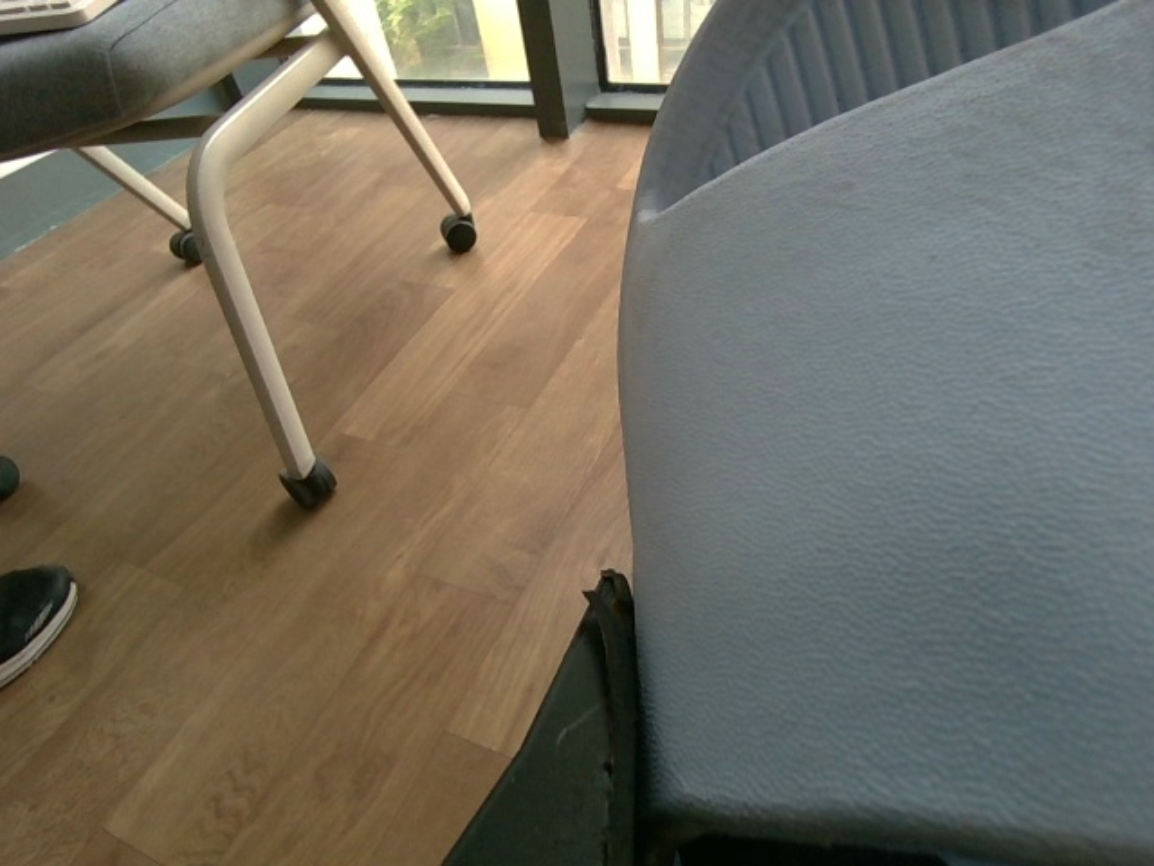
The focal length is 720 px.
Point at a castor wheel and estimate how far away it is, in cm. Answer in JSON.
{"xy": [311, 491], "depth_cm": 75.7}
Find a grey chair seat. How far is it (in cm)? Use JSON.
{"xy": [74, 85], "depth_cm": 52.8}
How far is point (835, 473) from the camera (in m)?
0.064
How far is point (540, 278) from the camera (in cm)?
104.6
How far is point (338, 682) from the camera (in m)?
0.628
